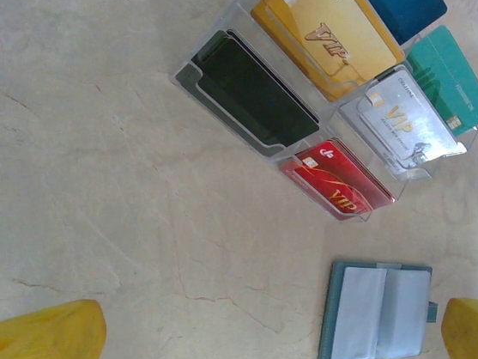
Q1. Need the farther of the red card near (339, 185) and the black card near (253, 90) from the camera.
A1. the red card

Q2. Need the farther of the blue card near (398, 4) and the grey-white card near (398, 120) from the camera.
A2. the grey-white card

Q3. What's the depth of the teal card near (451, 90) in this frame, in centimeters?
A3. 24.4cm

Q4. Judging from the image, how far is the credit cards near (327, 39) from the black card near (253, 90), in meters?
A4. 0.057m

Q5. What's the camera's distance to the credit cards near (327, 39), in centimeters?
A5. 21.3cm

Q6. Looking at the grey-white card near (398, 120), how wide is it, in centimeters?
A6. 5.4cm

